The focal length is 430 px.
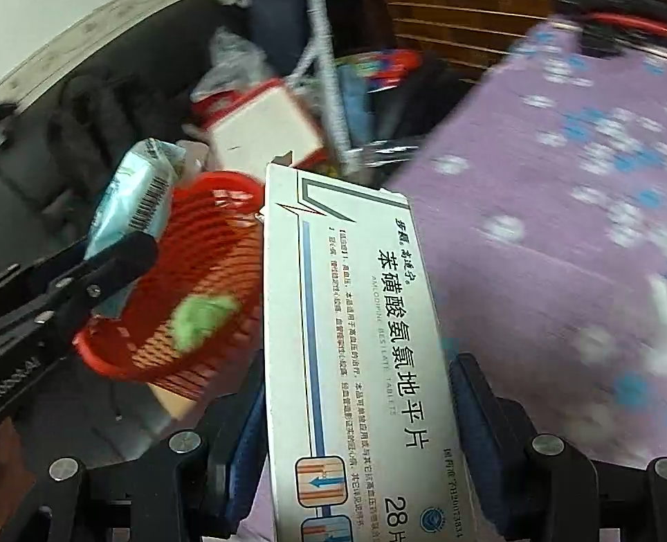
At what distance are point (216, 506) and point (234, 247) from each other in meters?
0.369

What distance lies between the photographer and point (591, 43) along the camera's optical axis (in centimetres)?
39.6

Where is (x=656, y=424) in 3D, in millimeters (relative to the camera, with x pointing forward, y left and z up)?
(167, -170, -85)

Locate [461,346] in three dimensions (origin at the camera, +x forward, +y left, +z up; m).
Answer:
(0.241, -0.075, -0.045)

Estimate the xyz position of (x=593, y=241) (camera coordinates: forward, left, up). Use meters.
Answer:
(0.252, -0.178, 0.018)

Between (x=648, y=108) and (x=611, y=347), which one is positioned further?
(x=648, y=108)

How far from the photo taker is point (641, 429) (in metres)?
0.169

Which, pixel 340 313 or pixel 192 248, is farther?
pixel 192 248

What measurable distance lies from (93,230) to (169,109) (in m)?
0.742

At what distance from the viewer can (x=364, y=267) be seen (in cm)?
12.1

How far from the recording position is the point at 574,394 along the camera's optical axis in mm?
198

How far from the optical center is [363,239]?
0.411 ft

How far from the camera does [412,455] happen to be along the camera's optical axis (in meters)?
0.098

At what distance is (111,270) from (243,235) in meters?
0.260

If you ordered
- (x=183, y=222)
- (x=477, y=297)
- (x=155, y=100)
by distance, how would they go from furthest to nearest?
(x=155, y=100), (x=183, y=222), (x=477, y=297)

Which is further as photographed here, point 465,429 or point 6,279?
point 6,279

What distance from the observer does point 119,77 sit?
739 millimetres

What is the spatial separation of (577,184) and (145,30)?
122.1 cm

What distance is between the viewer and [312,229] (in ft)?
0.396

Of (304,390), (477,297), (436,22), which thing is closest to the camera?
(304,390)

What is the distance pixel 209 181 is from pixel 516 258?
0.900ft

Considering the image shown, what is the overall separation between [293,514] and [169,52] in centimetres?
124.1

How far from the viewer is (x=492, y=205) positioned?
0.302 m
